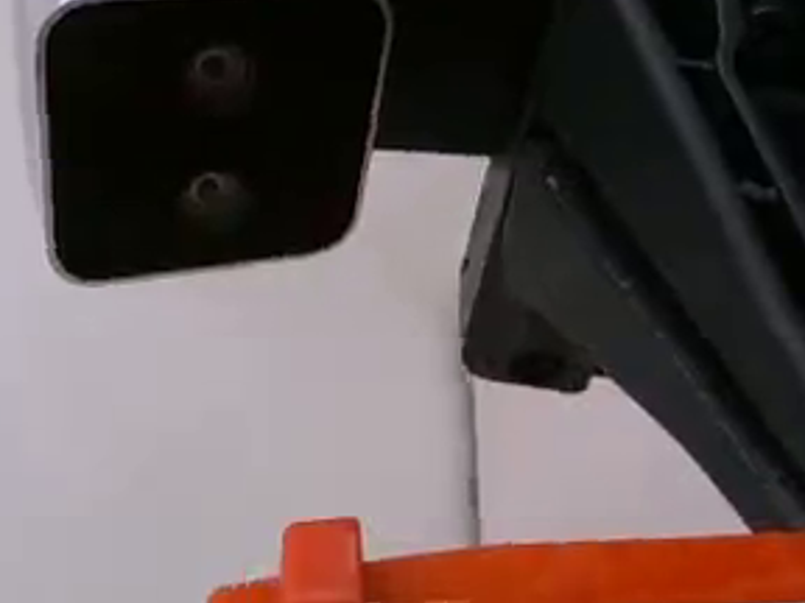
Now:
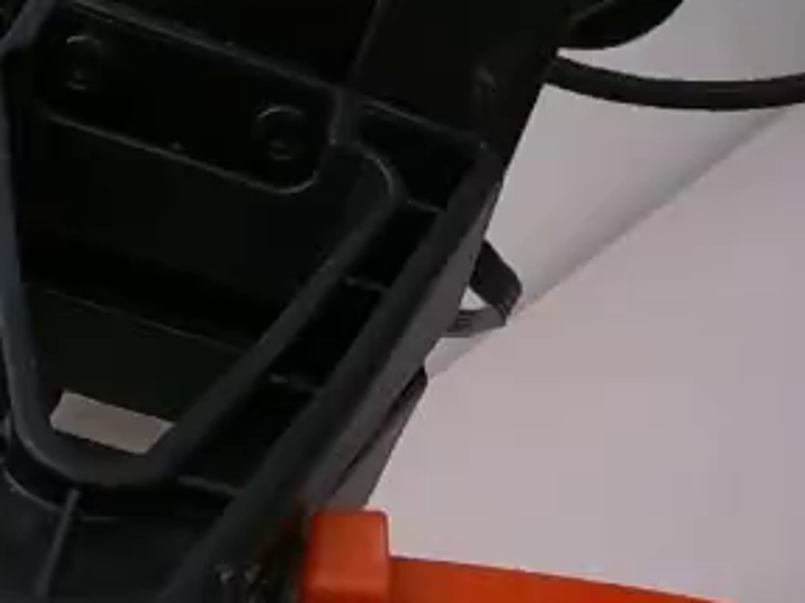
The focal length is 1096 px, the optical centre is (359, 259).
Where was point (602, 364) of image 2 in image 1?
out of view
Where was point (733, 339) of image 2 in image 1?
out of view
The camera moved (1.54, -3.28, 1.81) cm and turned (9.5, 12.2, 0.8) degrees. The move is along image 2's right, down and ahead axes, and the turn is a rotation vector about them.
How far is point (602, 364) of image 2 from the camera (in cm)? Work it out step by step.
Match in image 1: out of view, so can't triangulate
Depth: about 82.5 cm
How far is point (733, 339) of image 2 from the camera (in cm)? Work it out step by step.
Match in image 1: out of view, so can't triangulate
Depth: about 74.6 cm
